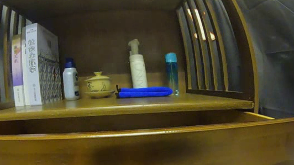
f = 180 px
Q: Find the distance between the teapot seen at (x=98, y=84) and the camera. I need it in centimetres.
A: 47.3
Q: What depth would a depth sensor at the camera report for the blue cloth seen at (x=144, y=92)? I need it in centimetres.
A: 44.8
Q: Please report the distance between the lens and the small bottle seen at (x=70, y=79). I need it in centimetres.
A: 45.6
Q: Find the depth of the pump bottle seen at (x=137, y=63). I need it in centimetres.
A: 53.9
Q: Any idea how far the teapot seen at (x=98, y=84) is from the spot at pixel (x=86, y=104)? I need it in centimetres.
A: 16.5
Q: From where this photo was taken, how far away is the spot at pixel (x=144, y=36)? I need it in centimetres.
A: 63.0
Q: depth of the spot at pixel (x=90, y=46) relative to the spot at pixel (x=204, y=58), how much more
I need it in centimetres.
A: 11.6
